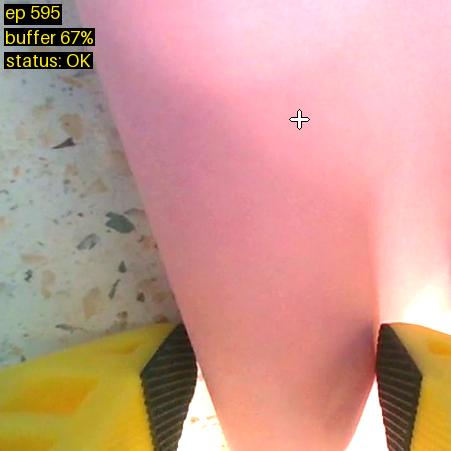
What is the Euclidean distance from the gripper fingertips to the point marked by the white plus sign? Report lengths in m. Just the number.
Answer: 0.043
